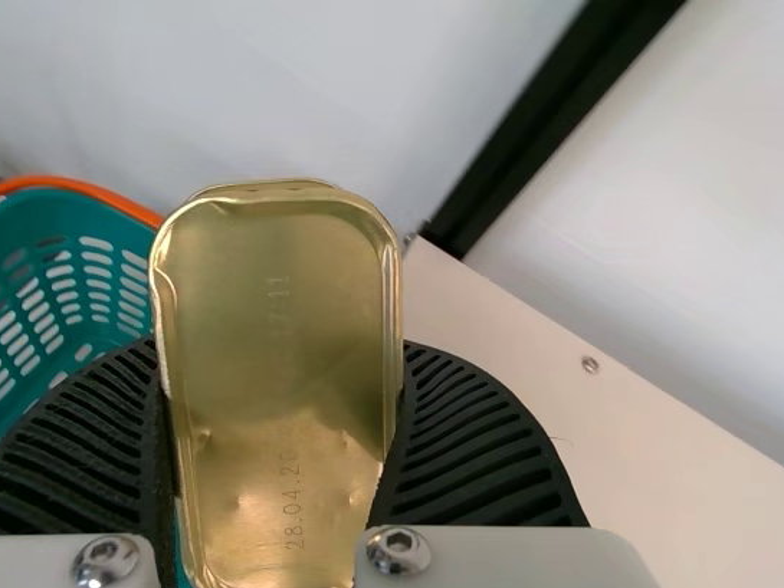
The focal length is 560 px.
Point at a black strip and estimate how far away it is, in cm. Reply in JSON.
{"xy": [610, 32], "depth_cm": 29.8}
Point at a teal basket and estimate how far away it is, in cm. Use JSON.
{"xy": [32, 288], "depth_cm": 46.4}
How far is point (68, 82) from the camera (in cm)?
53.9
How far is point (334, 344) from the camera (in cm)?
10.9
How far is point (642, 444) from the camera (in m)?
0.421
